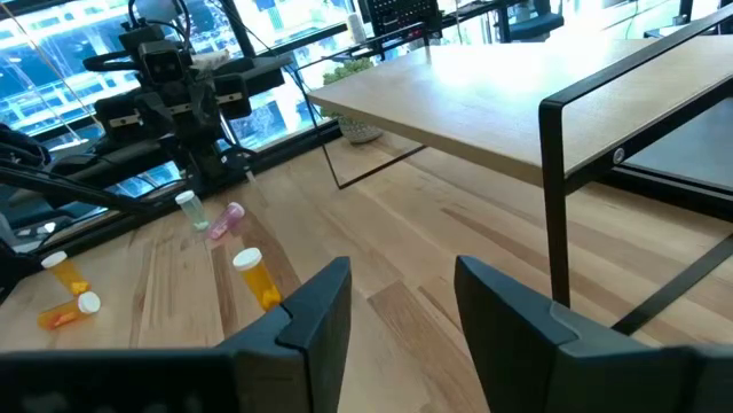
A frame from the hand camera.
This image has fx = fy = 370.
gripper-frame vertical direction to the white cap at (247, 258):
down
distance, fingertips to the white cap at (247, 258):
27.1 cm
